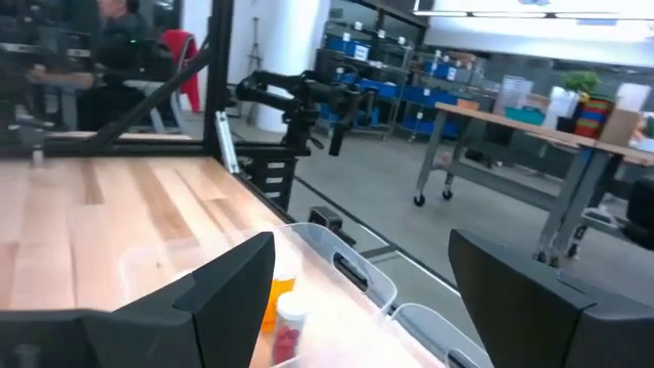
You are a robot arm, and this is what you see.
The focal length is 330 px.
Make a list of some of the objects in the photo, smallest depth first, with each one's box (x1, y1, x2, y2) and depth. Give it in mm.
clear plastic bin: [387, 304, 493, 368]; 263 mm
clear bottle: [272, 292, 308, 365]; 272 mm
clear plastic bin: [119, 224, 396, 367]; 359 mm
cardboard box: [598, 109, 641, 147]; 2060 mm
blue storage bin: [505, 107, 545, 126]; 2394 mm
gray metal workbench: [414, 104, 610, 266]; 2521 mm
metal shelving unit: [399, 50, 497, 142]; 4365 mm
blue storage bin: [423, 61, 453, 79]; 4629 mm
metal shelving unit: [323, 20, 414, 139]; 4932 mm
blue storage bin: [404, 86, 458, 107]; 5043 mm

